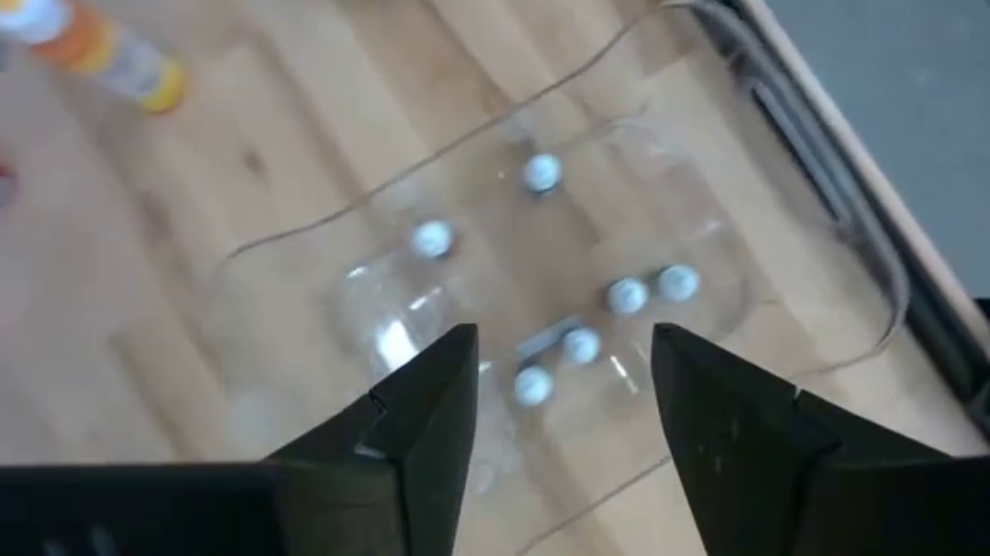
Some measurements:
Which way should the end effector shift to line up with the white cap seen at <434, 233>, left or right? Left
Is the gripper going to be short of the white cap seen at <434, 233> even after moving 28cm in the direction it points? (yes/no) No
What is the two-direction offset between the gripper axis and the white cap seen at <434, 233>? Left 5.8cm, down 3.0cm
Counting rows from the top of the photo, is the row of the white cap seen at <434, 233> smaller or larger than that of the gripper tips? Smaller
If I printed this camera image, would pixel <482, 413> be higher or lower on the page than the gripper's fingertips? Lower
